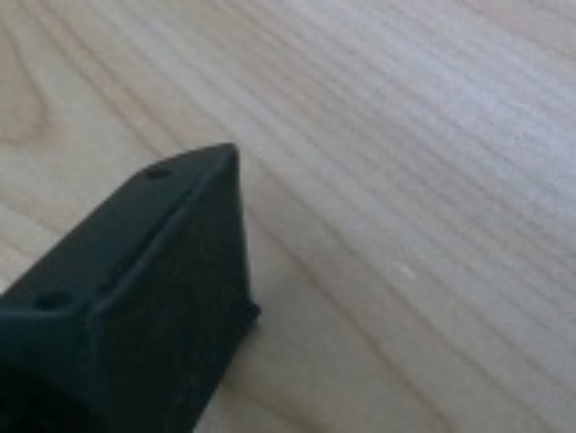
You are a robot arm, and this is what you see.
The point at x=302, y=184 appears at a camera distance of 0.116 meters.
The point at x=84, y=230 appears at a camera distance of 0.076 meters.
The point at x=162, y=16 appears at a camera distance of 0.133 meters.
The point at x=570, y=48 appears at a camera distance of 0.115 meters.
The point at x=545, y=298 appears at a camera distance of 0.101 meters.
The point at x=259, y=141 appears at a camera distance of 0.120 meters.
